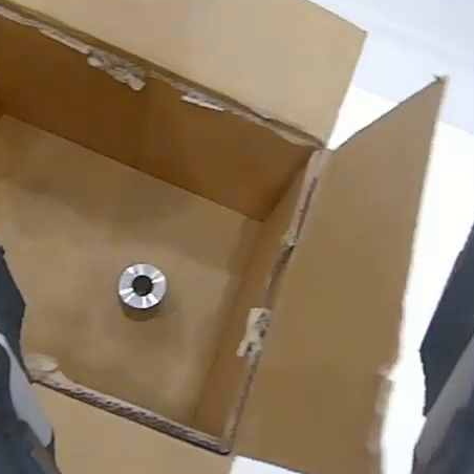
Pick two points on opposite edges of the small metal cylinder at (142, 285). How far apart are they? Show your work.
Real size ~ 4.5 cm
Edges: (142, 263), (142, 317)
Apparent size = 317 - 263 = 54 px
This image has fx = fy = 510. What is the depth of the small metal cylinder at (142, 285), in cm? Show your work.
Distance = focal length * real size / apparent size = 510 * 4.5 / 54 = 42.5 cm
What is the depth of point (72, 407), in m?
0.272
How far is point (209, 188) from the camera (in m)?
0.505
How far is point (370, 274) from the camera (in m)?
0.273
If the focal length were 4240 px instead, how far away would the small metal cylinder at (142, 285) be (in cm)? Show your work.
Distance = focal length * real size / apparent size = 4240 * 4.5 / 54 = 353.3 cm
